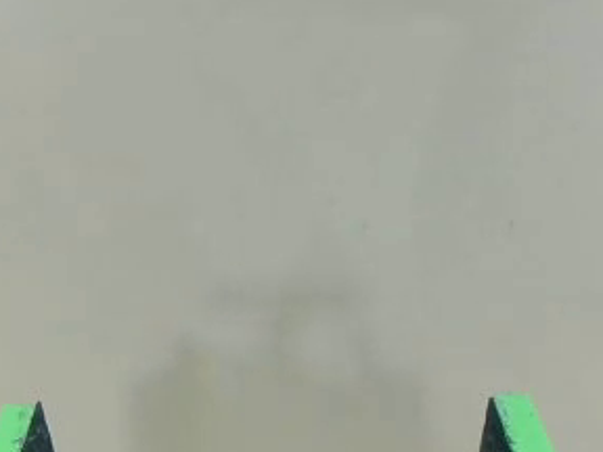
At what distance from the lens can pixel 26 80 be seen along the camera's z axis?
455mm

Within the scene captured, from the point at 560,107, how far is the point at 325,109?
15.1 cm

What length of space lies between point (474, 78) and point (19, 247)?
0.981 ft

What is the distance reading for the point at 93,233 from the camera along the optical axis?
441 mm

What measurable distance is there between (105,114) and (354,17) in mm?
167

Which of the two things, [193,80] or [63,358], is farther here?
[193,80]

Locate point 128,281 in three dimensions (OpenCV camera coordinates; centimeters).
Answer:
(-10.1, 3.3, 43.6)

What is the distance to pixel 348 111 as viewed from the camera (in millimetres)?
458

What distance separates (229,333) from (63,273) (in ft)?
0.344

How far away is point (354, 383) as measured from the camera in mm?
430

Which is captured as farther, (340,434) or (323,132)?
(323,132)

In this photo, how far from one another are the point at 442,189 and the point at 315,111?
0.295ft

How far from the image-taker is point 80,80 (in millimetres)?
456

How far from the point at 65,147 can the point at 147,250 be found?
0.083 metres

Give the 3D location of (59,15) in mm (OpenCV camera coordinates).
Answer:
(-156, -136, 464)

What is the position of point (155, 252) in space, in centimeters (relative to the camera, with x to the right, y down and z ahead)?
(-8.5, 1.6, 44.0)

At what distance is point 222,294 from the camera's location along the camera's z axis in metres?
0.437

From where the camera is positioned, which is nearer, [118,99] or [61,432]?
[61,432]

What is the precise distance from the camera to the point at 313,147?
1.487ft

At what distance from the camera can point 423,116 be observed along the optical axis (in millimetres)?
459

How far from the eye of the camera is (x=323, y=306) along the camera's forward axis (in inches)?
17.23
